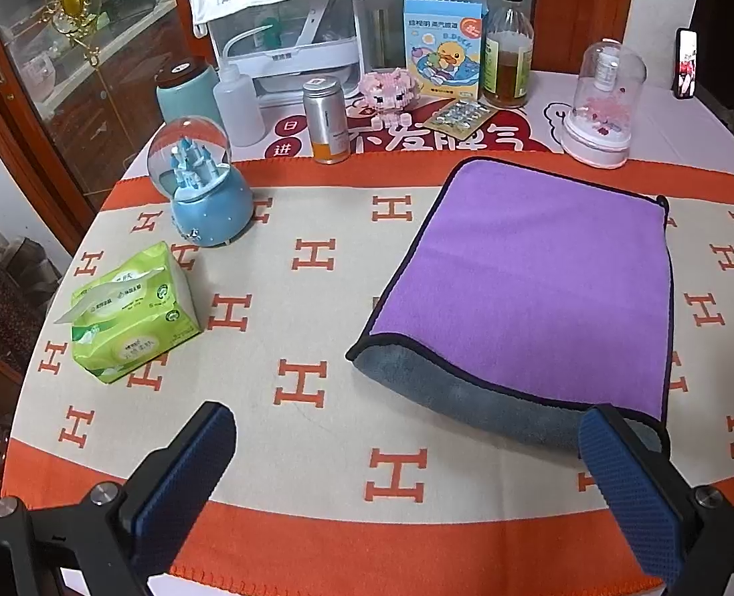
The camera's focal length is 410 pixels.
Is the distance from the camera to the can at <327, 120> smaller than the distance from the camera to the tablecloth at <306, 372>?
No.
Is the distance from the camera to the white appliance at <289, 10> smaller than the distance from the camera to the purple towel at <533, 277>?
No.
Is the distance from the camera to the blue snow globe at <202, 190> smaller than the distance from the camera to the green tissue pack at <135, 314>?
No.
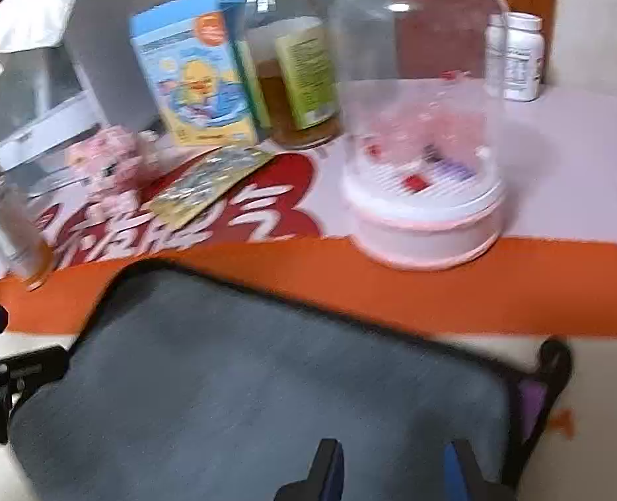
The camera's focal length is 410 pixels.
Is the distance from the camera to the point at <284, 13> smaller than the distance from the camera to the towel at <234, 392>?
No.
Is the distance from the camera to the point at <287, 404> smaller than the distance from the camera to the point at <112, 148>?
Yes.
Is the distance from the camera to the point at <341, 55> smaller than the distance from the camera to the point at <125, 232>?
Yes.
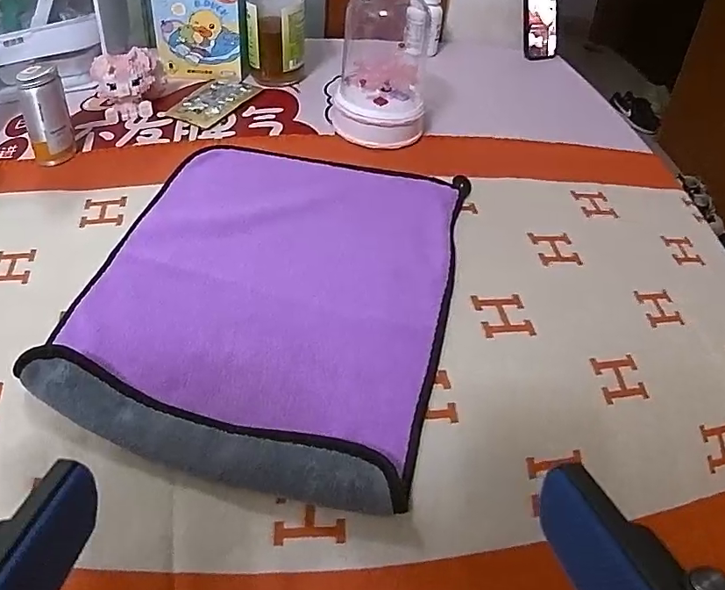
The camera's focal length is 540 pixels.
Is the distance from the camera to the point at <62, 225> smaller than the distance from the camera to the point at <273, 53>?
Yes.
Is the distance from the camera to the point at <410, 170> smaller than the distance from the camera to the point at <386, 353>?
No.
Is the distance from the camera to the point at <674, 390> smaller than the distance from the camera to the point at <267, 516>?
No.
